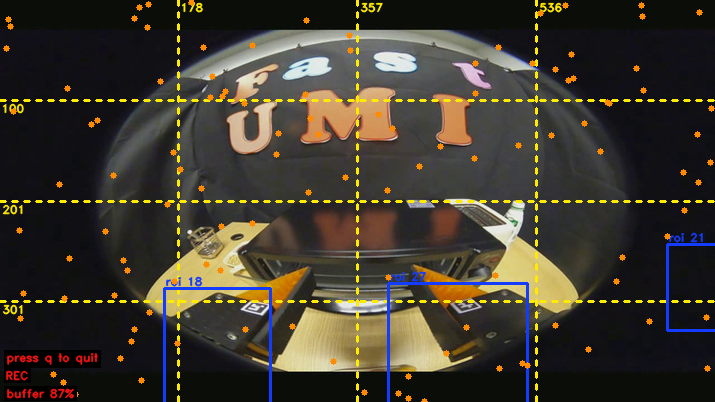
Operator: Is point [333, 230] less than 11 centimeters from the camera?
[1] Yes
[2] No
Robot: [2]
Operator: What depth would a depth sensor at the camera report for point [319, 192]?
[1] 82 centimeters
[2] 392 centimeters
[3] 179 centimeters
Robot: [1]
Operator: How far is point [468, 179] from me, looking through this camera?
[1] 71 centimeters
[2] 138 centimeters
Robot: [1]
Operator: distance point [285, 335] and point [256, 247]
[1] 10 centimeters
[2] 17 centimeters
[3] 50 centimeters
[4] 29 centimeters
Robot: [2]
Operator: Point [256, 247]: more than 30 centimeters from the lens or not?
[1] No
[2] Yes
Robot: [1]
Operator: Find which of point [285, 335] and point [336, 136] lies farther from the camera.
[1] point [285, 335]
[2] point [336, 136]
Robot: [2]
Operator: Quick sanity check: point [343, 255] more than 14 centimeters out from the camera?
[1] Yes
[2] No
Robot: [1]
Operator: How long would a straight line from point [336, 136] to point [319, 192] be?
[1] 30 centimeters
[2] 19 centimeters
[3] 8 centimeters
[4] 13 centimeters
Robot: [1]
